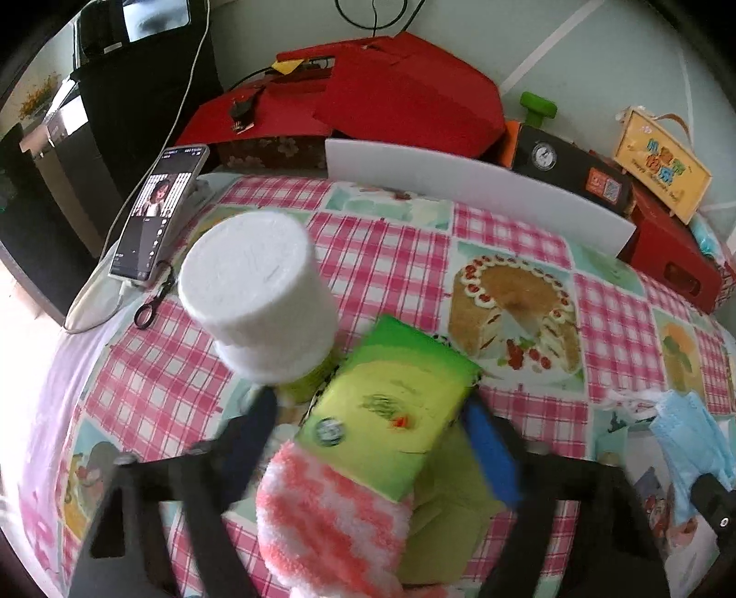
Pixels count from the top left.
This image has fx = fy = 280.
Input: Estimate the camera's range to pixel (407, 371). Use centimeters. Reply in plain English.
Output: The depth of pixel (407, 371) is 10.0 cm.
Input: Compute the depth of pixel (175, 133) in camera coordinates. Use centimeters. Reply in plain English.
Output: The distance between the lens and pixel (175, 133) is 32.2 cm.
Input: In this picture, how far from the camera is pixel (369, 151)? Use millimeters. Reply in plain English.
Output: From where the picture was taken, pixel (369, 151) is about 280 mm away.
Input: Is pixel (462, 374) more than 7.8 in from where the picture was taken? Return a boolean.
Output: False
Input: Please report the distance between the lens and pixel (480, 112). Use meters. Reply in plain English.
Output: In this image, the depth of pixel (480, 112) is roughly 0.224 m.
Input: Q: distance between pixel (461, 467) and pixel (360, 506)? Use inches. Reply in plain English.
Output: The distance of pixel (461, 467) from pixel (360, 506) is about 2.5 in.
